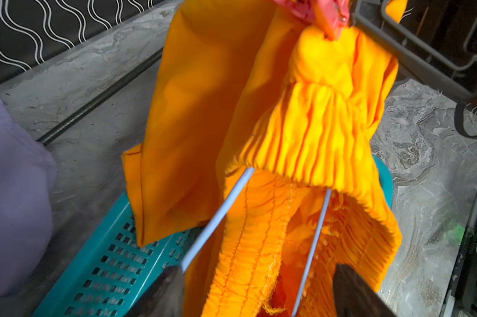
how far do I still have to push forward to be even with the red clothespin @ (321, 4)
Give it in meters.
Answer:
Estimated 0.031 meters.
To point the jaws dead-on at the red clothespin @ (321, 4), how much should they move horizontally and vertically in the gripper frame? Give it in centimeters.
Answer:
Move 2.0 centimeters to the right and 9.0 centimeters up.
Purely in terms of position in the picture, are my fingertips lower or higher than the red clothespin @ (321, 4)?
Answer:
In the picture, the fingertips appear lower than the red clothespin @ (321, 4).
